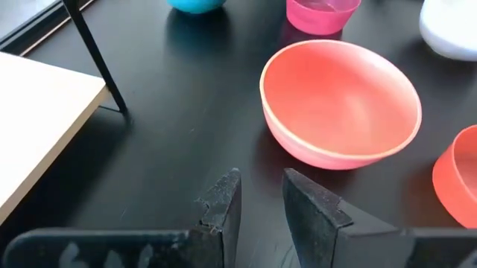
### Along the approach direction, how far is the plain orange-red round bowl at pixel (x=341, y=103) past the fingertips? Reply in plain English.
That'd be 20cm.

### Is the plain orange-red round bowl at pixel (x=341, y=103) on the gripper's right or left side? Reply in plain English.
For the plain orange-red round bowl at pixel (x=341, y=103), it's right.

